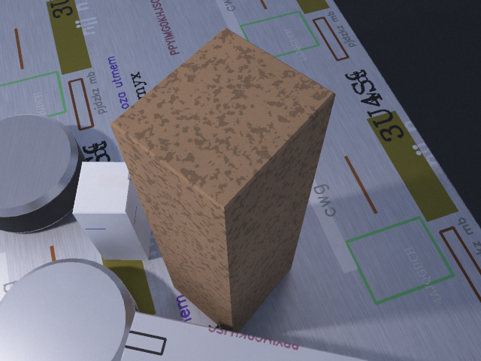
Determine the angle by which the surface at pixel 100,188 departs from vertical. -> ~90 deg
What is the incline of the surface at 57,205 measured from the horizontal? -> ~90 deg
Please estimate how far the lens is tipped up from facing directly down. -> ~30 deg
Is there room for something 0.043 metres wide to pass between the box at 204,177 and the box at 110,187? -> No
